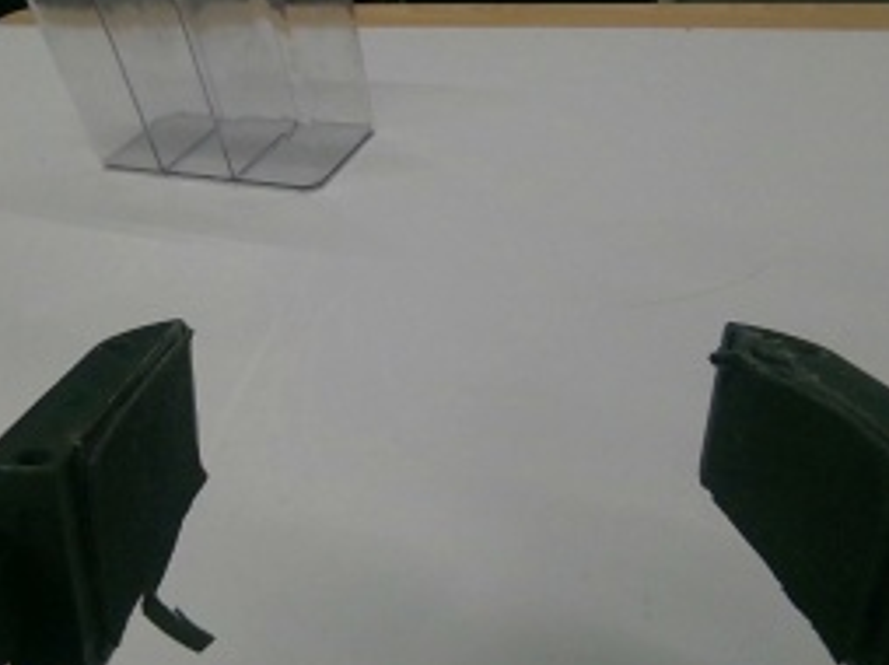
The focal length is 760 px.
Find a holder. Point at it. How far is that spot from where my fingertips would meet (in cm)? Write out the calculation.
Where the fingertips would meet: at (450, 397), depth ~ 11.2 cm
Holder: at (208, 57), depth ~ 29.3 cm
Ahead = object depth - fingertip depth = 29.3 - 11.2 = 18.1 cm
Right of the fingertips ~ -7.9 cm
Down from the fingertips ~ -12.1 cm
Distance = sqrt(ahead**2 + right**2 + down**2) = sqrt(18.1**2 + (-7.9)**2 + (-12.1)**2) = 23.2 cm
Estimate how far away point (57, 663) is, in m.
0.070
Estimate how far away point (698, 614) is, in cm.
16.1
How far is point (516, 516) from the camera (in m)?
0.186
